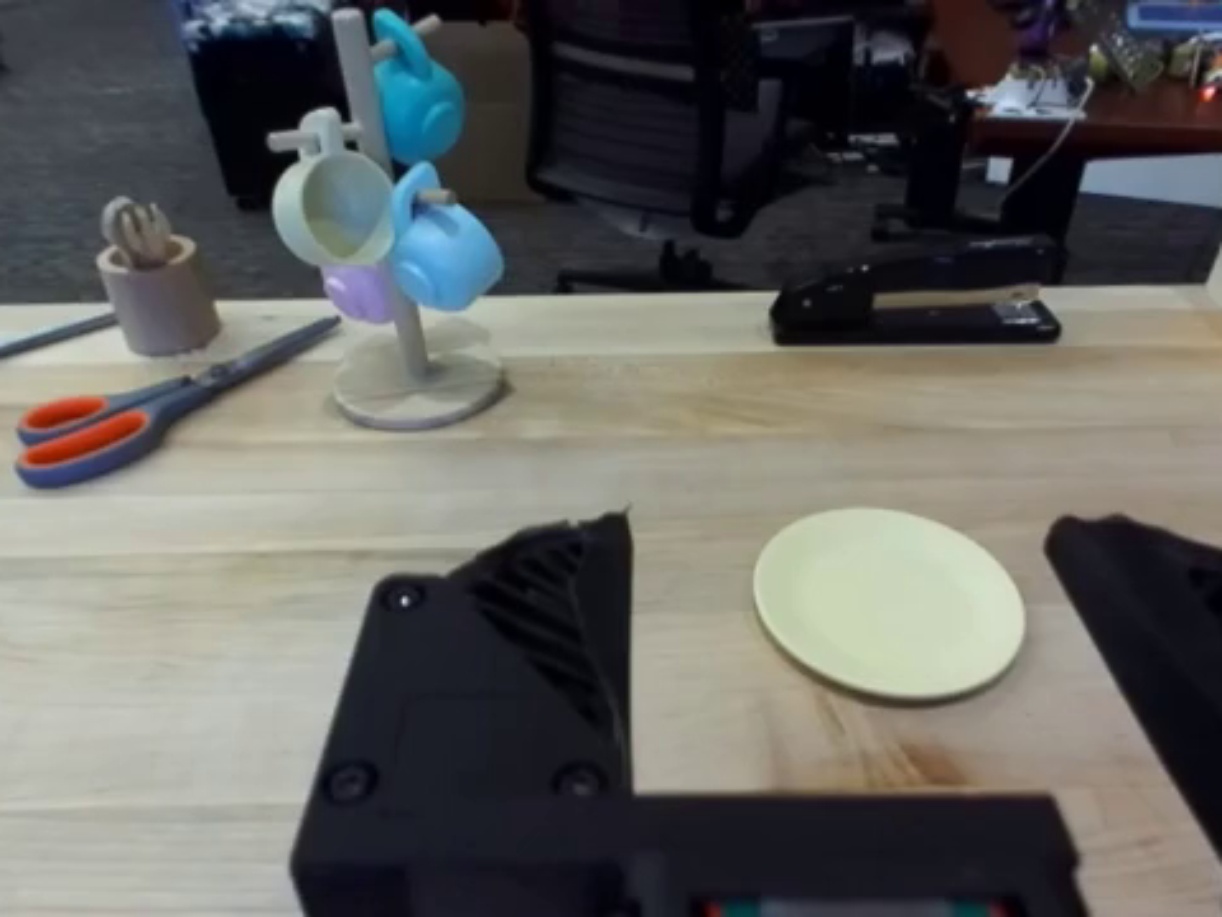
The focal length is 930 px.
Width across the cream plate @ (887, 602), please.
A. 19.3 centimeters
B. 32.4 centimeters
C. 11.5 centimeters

C

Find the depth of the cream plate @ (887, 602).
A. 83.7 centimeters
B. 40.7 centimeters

B

